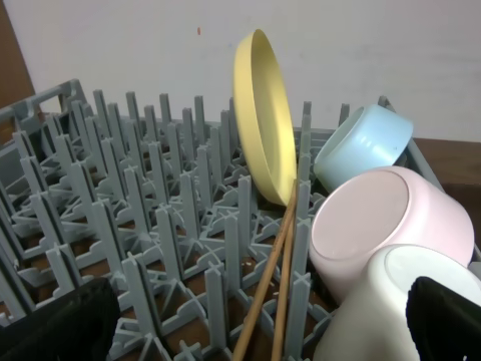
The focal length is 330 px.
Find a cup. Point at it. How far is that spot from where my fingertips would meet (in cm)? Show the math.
Where the fingertips would meet: at (254, 296), depth ≈ 9.5 cm
Cup: at (366, 145), depth ≈ 30.7 cm
Ahead = object depth - fingertip depth = 30.7 - 9.5 = 21.2 cm
Right of the fingertips ≈ 10.3 cm
Down from the fingertips ≈ -6.7 cm
Total distance = √(ahead² + right² + down²) = √(21.2² + 10.3² + (-6.7)²) = 24.5 cm
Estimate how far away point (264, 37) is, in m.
0.33
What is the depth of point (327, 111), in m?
0.60
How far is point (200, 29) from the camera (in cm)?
55.1
